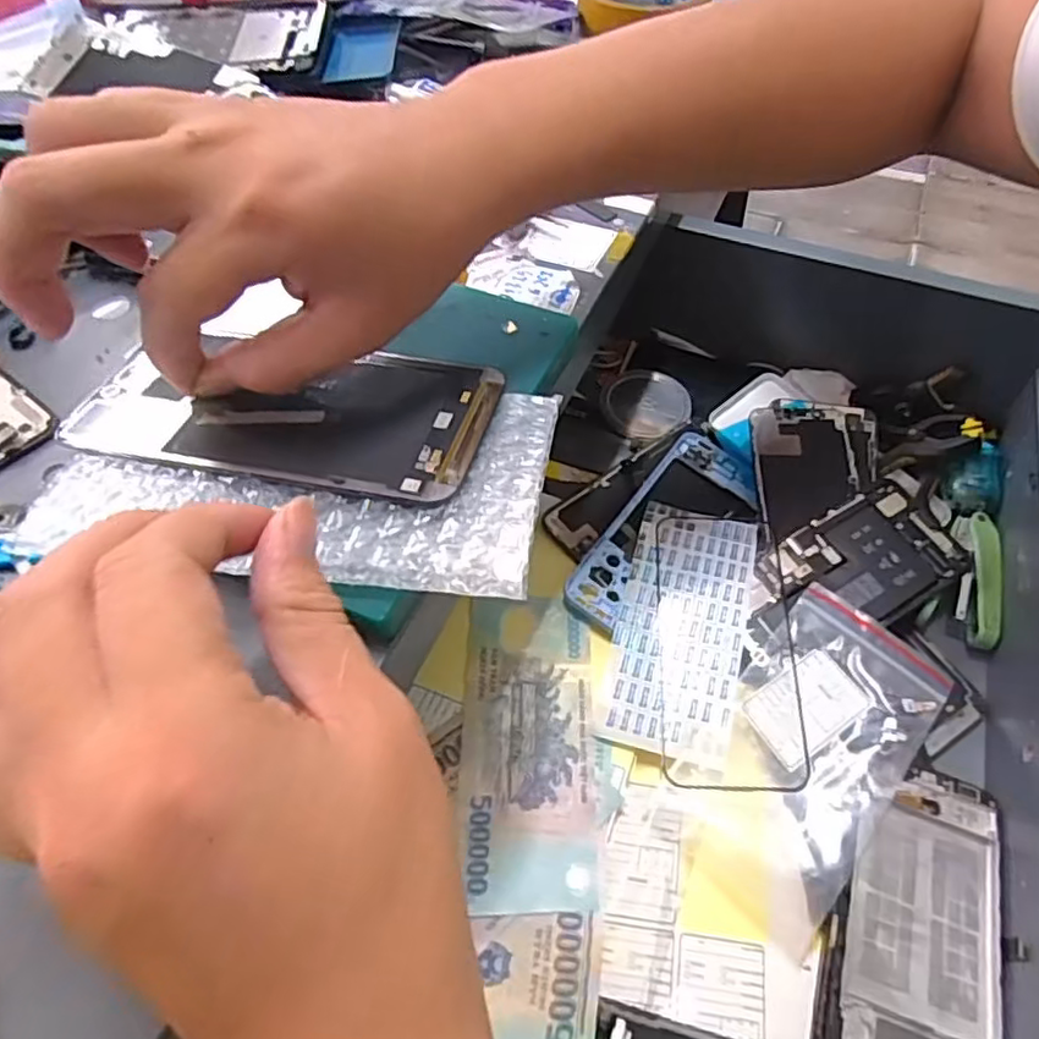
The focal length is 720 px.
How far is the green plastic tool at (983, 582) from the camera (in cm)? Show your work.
Edges: (985, 513), (986, 653)
True span across the view ≈ 8.5 cm
Span in pixels = √((986 - 985)² + (653 - 513)²) = 140 px
Distance from the camera = focal length × true span / span in pixels = 720 × 8.5 / 140 = 43.7 cm
